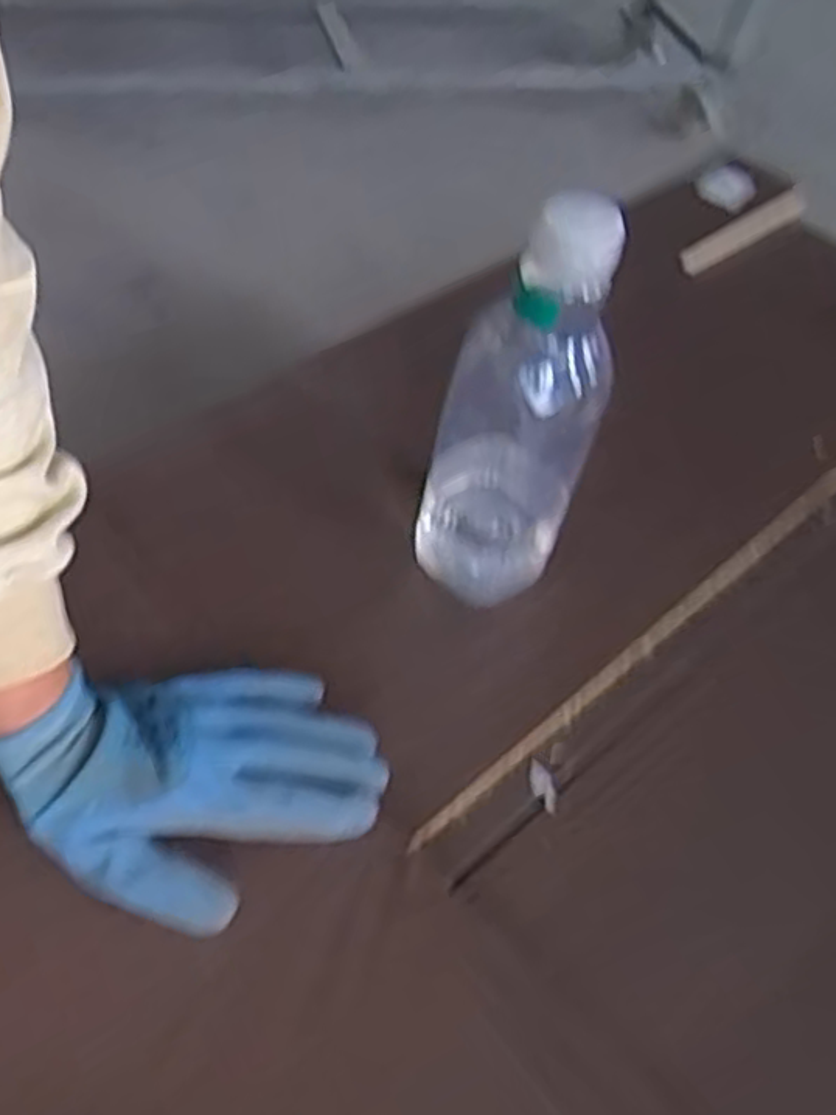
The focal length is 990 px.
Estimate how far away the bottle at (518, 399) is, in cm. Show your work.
Edges: (601, 195), (452, 595)
Actual size ≈ 23.8 cm
Apparent size = √((601 - 452)² + (595 - 195)²) = 427 px
Depth = focal length · actual size / apparent size = 990 · 23.8 / 427 = 55.2 cm
